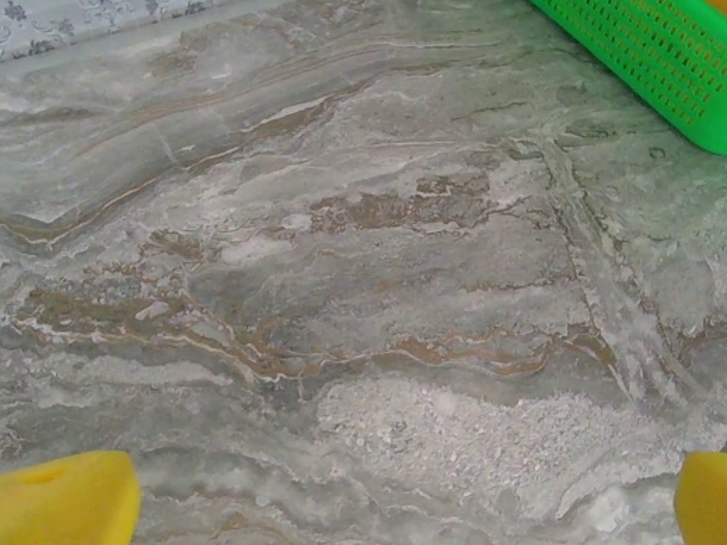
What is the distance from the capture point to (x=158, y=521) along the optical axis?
0.24 metres

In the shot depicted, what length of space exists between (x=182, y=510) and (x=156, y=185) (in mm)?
185

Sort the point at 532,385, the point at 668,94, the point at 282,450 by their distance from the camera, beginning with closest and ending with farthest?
the point at 282,450
the point at 532,385
the point at 668,94

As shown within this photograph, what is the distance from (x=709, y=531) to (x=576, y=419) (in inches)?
8.13

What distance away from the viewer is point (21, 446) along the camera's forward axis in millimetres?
250

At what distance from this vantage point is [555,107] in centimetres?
40.2

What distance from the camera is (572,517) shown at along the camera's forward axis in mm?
250

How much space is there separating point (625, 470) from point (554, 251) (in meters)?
0.13

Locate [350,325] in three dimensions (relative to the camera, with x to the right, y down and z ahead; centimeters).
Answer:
(-0.6, 2.8, 29.4)

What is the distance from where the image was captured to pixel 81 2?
15.58 inches

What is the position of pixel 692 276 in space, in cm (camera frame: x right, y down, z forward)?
(20.7, 0.3, 33.1)

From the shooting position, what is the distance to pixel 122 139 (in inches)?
13.75

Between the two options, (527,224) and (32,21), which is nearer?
(527,224)

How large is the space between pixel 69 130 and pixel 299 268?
173 mm

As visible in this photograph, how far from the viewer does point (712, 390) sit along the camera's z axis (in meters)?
0.29

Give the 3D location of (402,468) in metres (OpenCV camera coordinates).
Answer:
(0.019, 0.092, 0.257)

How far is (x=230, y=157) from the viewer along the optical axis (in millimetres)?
349

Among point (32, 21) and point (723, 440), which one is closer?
point (723, 440)

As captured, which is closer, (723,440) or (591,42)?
(723,440)

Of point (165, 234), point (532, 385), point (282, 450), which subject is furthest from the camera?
point (165, 234)

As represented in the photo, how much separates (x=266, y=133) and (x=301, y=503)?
0.750ft

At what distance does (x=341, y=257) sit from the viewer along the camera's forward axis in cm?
31.7

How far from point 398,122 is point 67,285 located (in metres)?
0.23
